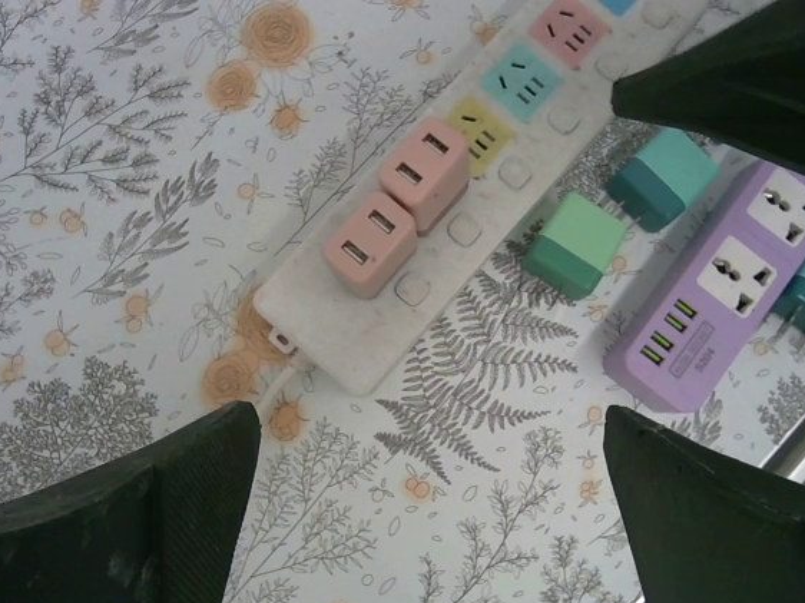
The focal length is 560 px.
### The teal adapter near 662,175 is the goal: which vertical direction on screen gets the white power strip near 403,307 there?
up

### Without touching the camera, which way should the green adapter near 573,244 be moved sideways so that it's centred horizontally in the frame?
left

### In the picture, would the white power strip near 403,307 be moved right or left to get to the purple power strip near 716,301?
right

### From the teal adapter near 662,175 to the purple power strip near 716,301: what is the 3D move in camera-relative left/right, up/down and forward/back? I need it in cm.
right by 2.5, down by 7.0 and back by 0.9

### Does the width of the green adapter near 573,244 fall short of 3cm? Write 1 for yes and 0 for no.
0

